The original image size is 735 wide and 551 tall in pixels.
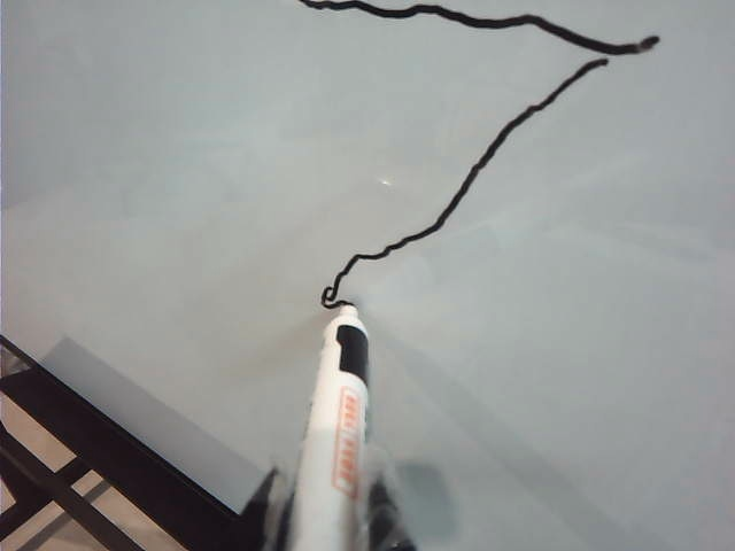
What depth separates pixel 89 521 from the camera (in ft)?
2.564

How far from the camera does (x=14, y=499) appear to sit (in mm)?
1005

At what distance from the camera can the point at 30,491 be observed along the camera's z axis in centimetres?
98.5

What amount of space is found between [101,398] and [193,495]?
0.116 meters

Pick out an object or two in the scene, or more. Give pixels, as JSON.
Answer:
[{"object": "pen", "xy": [338, 432]}, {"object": "whiteboard", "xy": [173, 149]}]

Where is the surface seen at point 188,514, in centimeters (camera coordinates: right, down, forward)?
(-13.6, 17.7, 38.5)

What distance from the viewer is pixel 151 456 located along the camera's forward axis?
422 mm

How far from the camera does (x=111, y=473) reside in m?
0.411

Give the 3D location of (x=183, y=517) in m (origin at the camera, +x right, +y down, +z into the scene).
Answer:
(-0.139, 0.178, 0.383)

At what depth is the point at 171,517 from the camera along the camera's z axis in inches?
15.10

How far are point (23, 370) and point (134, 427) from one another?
164 mm

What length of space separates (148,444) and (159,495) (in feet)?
0.137

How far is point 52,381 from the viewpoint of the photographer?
481mm

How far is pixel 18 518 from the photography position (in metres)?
0.999
